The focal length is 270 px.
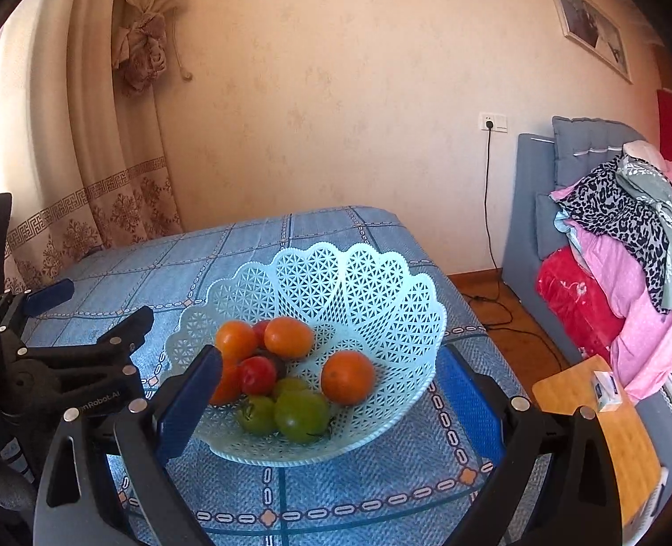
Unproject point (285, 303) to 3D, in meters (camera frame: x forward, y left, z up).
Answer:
(0.276, 0.052, -0.031)

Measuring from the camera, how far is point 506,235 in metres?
1.343

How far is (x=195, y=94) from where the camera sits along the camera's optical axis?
87.0cm

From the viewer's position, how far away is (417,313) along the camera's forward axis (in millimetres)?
200

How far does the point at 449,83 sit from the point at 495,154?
420 millimetres

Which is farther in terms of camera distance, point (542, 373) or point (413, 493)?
point (542, 373)

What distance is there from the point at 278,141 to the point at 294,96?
0.677 feet

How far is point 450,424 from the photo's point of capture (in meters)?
0.157

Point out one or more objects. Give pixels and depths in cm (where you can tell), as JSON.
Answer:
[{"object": "red fruit", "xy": [258, 374], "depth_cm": 16.7}, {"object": "blue checked tablecloth", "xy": [330, 492], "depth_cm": 12.5}, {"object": "small wooden side table", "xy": [609, 432]}, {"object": "pale blue lattice basket", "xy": [374, 288], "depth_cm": 25.1}, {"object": "wall socket", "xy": [498, 122], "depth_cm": 102.0}]

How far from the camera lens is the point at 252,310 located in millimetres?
266

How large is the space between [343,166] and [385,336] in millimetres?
1033

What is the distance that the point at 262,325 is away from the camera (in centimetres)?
23.8

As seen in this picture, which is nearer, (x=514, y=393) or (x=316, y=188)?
(x=514, y=393)

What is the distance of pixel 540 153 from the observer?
1000mm

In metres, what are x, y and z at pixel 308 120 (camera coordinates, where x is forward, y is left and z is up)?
(1.002, 0.110, 0.635)

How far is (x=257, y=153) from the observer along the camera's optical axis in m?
1.052

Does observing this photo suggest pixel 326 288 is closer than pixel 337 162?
Yes

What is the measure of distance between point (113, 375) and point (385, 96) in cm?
122.6
